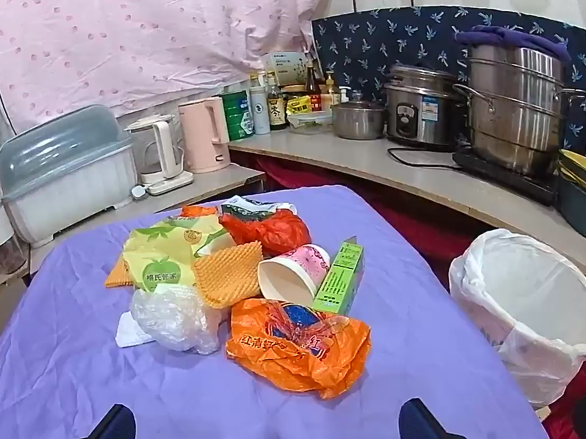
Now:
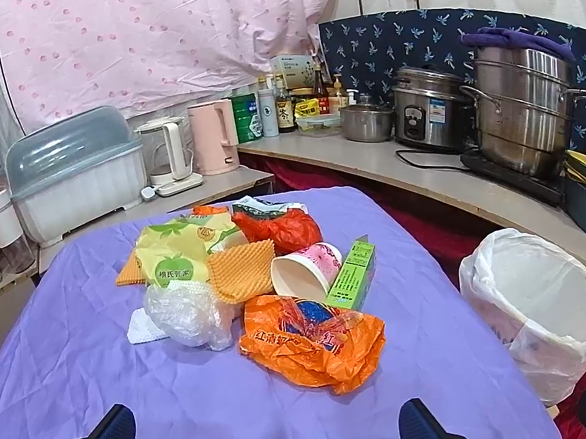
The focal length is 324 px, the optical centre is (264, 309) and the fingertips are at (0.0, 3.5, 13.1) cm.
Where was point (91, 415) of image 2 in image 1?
[80, 420]
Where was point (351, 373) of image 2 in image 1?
[336, 379]
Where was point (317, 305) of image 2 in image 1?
[303, 309]
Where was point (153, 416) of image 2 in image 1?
[142, 420]
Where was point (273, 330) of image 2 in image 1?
[259, 334]
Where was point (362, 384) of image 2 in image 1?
[348, 389]
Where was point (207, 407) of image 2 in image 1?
[195, 412]
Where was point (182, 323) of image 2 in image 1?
[168, 328]
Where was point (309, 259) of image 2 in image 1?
[296, 262]
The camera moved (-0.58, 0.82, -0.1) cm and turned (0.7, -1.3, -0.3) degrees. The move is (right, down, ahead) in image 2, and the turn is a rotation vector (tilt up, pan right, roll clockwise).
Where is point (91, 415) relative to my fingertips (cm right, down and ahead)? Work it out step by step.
Match in image 1: (80, 420)
Lens distortion: too large to triangulate
Depth ≈ 28.4 cm
Right of the camera ≈ -17.7 cm
Down from the camera ≈ 10.9 cm
From the fingertips = (right, down, depth) - fingertips = (-17.7, 10.9, 28.4) - (0.0, 3.5, 13.1) = (-17.7, 7.4, 15.3) cm
Between the fingers? no
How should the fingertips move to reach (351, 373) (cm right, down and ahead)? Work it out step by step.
Match in image 1: (336, 379)
Lens distortion: small
Without the rotation = (336, 379) rotated by (-0.7, 1.3, 0.3) degrees = (344, 384)
Parallax in y = 384 - 373 = 11 px
Pixels from centre = 384 - 309 = 75 px
Depth = (focal length · move down - pixels from centre · move ahead) / parallax = (324 · 0.82 - 75 · (-0.1)) / 11 = (265.68 - (-7.5)) / 11 = 273.18 / 11 = 24.8 cm
Right of the camera ≈ 6.9 cm
Down from the camera ≈ 5.2 cm
From the fingertips = (right, down, depth) - fingertips = (6.9, 5.2, 24.8) - (0.0, 3.5, 13.1) = (6.9, 1.7, 11.7) cm
Between the fingers? no
